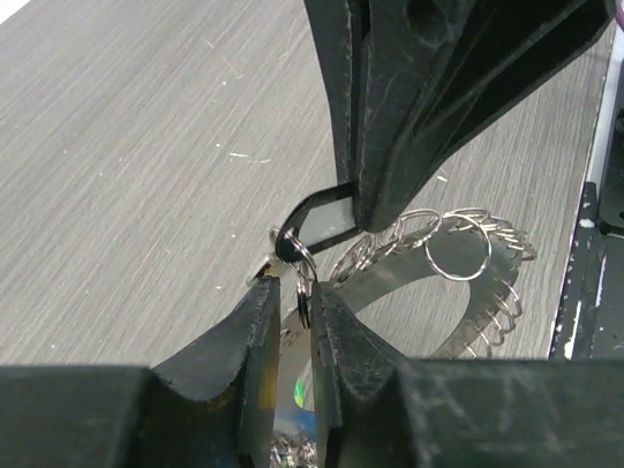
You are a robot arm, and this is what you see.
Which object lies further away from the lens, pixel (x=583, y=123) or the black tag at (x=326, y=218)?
pixel (x=583, y=123)

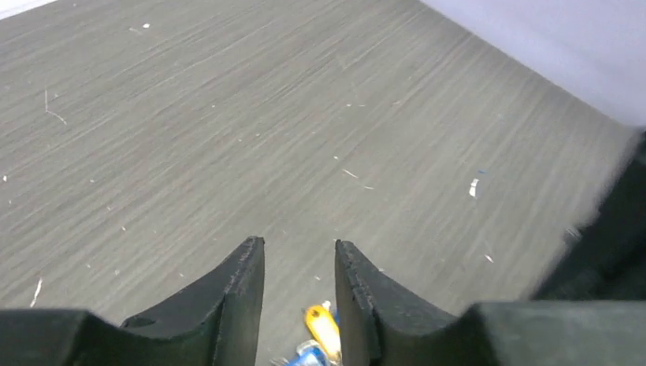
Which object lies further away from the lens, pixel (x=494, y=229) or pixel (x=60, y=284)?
pixel (x=494, y=229)

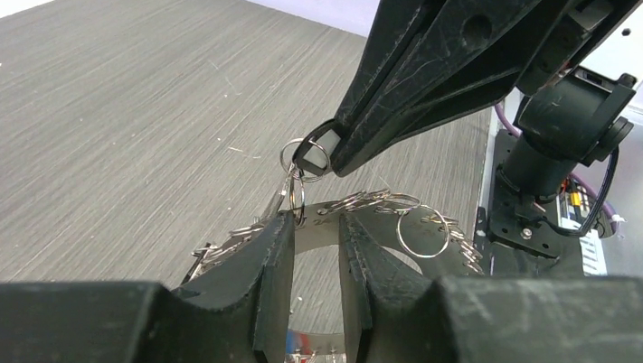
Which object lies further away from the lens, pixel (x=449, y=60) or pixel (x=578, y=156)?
pixel (x=578, y=156)

